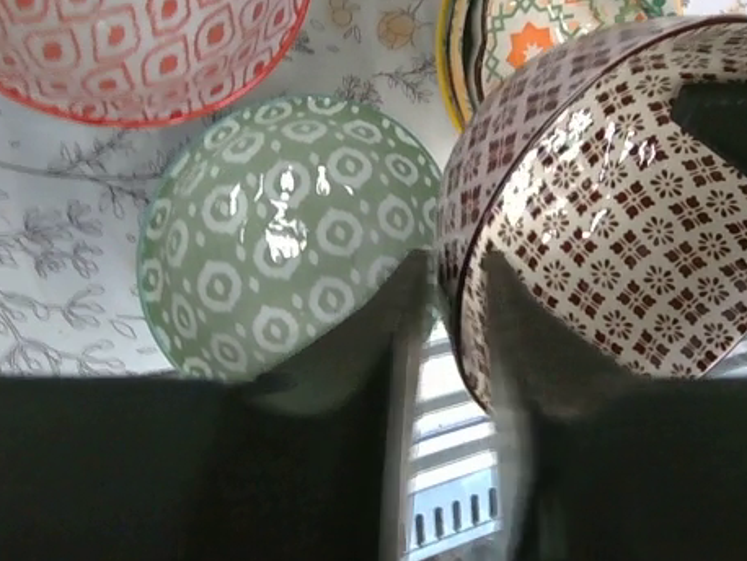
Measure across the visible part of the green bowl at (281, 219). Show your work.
Actual size ≈ 11.0 cm
Edge pixels: (147, 320), (403, 128)
Size in the image = sqrt((403 - 147)^2 + (320 - 128)^2) = 320 px
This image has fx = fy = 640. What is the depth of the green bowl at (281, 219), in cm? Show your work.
Depth = focal length * actual size / size in the image = 640 * 11.0 / 320 = 22.0 cm
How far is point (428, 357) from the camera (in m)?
0.320
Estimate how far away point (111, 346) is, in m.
0.254
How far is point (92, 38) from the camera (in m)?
0.227
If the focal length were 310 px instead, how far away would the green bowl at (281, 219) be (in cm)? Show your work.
Depth = focal length * actual size / size in the image = 310 * 11.0 / 320 = 10.7 cm
